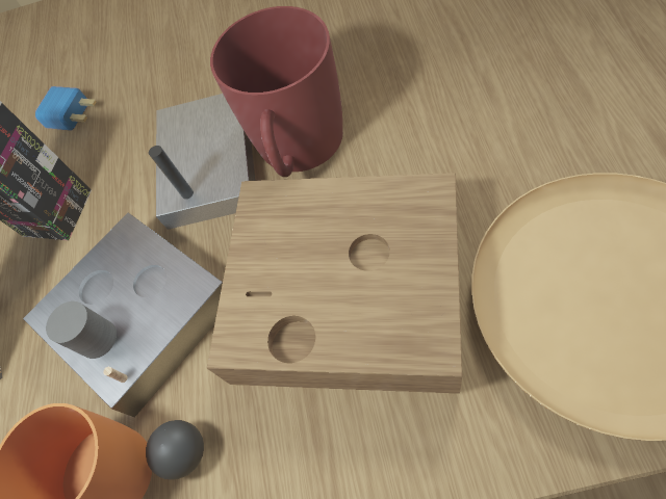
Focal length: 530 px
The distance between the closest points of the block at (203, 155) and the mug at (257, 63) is 0.4 cm.
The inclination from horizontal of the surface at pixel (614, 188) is 25 deg.
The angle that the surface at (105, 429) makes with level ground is 89 deg.
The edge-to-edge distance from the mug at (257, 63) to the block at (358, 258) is 0.9 cm.
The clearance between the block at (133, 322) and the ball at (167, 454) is 3.4 cm.
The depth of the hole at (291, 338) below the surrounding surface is 1.3 cm.
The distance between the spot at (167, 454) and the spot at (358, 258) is 19.0 cm.
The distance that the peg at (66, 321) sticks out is 4.0 cm.
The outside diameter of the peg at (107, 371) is 0.6 cm.
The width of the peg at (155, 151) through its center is 1.2 cm.
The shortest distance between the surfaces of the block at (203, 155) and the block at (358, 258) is 0.4 cm.
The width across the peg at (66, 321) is 3.1 cm.
